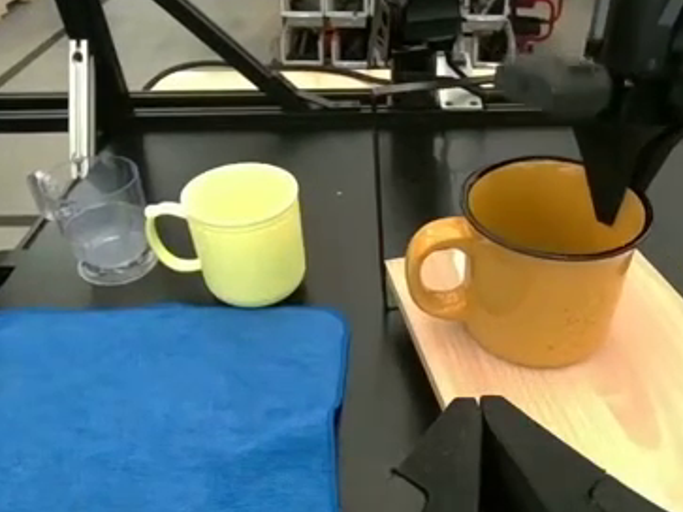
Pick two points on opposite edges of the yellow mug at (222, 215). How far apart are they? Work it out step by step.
True size: about 10.7 cm
Edge pixels: (218, 167), (231, 304)
Size in pixels = sqrt((231 - 218)^2 + (304 - 167)^2) = 138 px
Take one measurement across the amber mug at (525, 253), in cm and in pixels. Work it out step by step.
True size: about 10.9 cm
Edge pixels: (456, 216), (617, 302)
Size in pixels = sqrt((617 - 456)^2 + (302 - 216)^2) = 183 px
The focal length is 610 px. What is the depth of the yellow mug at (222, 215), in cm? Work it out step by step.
Distance from the camera = focal length * true size / size in pixels = 610 * 10.7 / 138 = 47.3 cm
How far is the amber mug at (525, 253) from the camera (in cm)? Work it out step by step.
Distance from the camera = focal length * true size / size in pixels = 610 * 10.9 / 183 = 36.3 cm
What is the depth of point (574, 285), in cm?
33.7
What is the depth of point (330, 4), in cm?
200.8
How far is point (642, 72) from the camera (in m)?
0.317
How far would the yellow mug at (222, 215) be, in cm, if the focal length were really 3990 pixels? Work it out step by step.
Distance from the camera = focal length * true size / size in pixels = 3990 * 10.7 / 138 = 309.4 cm
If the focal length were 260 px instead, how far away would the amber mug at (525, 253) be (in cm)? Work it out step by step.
Distance from the camera = focal length * true size / size in pixels = 260 * 10.9 / 183 = 15.5 cm
